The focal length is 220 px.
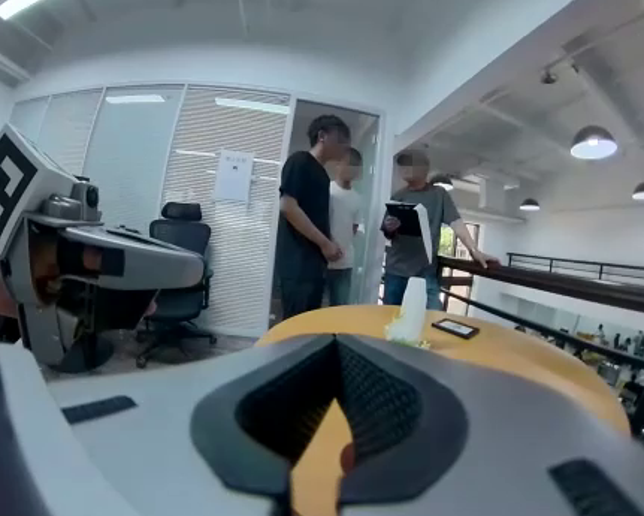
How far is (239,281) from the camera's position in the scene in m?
1.380

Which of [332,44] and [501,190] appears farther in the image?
[501,190]

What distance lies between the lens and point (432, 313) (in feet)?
2.149

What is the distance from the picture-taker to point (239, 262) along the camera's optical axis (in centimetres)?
136.2

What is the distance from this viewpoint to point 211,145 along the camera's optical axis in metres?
1.228

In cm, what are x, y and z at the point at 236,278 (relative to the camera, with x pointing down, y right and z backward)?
(13.7, -53.1, -137.5)

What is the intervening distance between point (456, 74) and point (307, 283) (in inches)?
46.08

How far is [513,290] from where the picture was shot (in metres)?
3.613

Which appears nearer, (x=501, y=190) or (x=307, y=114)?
(x=307, y=114)

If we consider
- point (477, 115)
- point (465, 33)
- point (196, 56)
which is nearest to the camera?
point (465, 33)

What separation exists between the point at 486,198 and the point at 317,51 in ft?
8.582

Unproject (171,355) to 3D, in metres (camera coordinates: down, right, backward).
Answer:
(0.527, -0.791, -1.047)

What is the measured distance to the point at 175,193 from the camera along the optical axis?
1.246 m

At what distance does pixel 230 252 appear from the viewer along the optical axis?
1346mm

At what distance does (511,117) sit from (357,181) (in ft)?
7.153

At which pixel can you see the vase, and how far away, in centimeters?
(413, 310), 42.7 centimeters

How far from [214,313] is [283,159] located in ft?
3.519

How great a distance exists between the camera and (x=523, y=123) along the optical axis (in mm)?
1751
